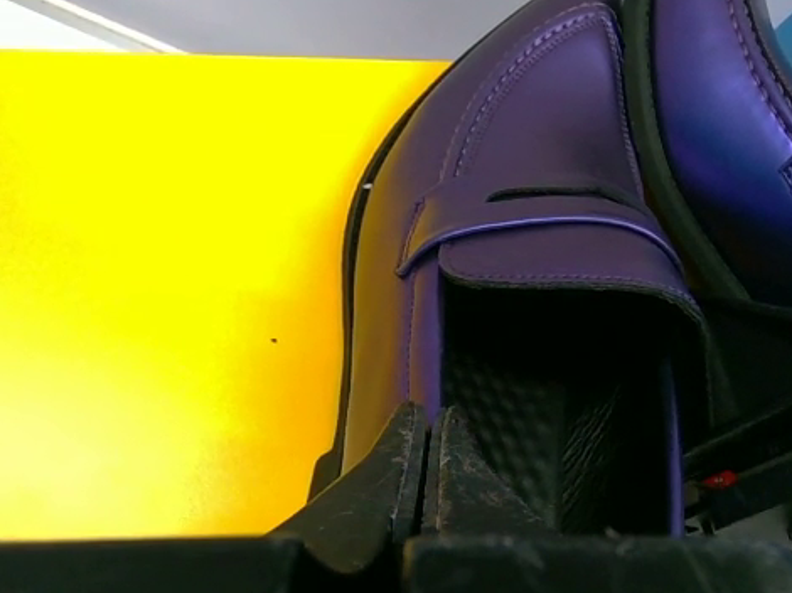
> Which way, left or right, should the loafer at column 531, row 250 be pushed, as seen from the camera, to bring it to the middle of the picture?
left
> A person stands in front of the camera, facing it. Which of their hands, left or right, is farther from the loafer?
right
